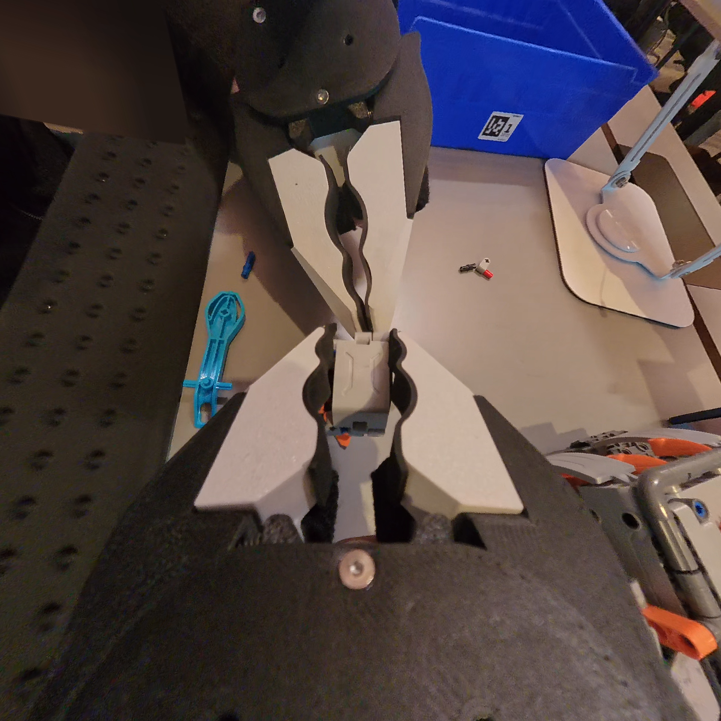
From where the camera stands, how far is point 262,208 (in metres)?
0.27

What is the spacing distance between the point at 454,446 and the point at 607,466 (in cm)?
11.1

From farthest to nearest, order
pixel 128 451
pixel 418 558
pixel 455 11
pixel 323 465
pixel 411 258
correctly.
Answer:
1. pixel 455 11
2. pixel 411 258
3. pixel 128 451
4. pixel 323 465
5. pixel 418 558

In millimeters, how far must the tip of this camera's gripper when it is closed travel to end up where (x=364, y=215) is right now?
54

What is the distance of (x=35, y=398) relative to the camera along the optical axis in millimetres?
161

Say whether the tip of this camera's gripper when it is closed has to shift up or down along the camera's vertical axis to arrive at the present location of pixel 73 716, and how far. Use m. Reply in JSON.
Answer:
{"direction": "down", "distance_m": 0.057}

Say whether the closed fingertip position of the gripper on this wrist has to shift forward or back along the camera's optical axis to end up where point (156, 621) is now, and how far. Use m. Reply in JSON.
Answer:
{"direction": "back", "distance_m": 0.109}

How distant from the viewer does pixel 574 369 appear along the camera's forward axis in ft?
0.91

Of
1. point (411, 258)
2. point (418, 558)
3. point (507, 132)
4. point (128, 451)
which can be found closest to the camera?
point (418, 558)

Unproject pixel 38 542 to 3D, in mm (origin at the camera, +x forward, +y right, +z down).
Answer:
(140, -149, 84)

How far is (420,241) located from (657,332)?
10.74 inches

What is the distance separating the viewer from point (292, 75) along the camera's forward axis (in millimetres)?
131

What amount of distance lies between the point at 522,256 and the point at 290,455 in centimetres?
33.6

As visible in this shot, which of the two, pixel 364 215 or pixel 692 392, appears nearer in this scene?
pixel 364 215

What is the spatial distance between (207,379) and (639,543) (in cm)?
22.2

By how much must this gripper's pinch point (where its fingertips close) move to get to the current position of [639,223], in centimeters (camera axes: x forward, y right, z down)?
(22.9, 35.2, -15.8)

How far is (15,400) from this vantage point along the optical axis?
0.16 m

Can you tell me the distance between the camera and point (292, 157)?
0.457ft

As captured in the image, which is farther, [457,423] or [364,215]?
[364,215]

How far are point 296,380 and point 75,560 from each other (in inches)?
5.80

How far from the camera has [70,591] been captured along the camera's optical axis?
136mm

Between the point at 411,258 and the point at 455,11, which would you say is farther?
the point at 455,11

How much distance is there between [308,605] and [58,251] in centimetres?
25.9

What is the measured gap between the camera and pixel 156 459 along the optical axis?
172 millimetres

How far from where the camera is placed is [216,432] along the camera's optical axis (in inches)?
3.09

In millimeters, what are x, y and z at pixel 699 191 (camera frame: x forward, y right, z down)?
(462, 518, -258)

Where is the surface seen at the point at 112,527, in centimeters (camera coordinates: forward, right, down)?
(14.9, -12.2, 8.2)
